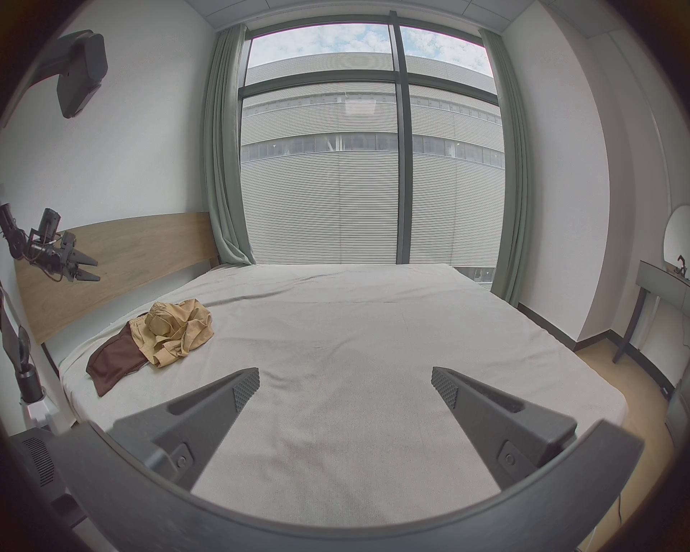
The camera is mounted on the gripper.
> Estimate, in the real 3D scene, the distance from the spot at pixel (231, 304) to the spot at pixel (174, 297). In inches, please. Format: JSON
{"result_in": 16.9}
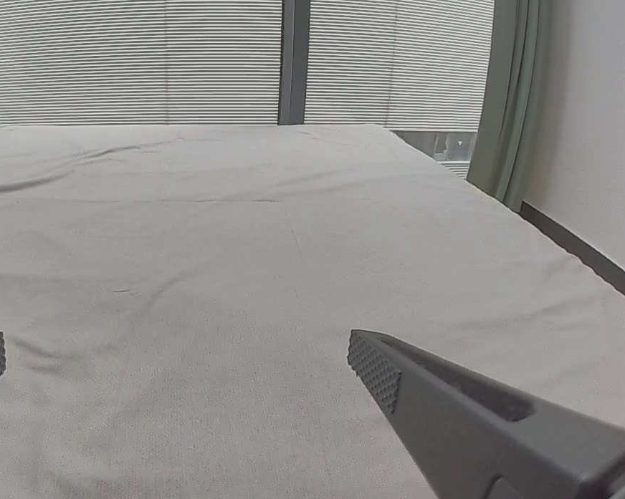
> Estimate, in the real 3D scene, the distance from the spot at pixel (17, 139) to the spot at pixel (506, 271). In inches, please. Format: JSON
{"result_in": 56.0}
